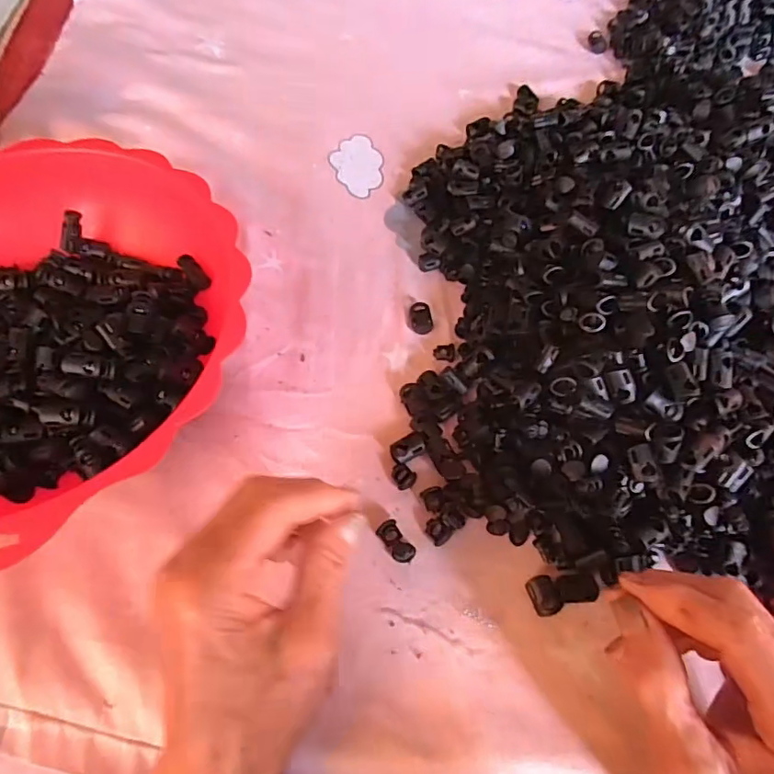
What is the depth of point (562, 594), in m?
0.274
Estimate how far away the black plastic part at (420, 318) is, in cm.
35.6
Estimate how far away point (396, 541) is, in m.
0.289
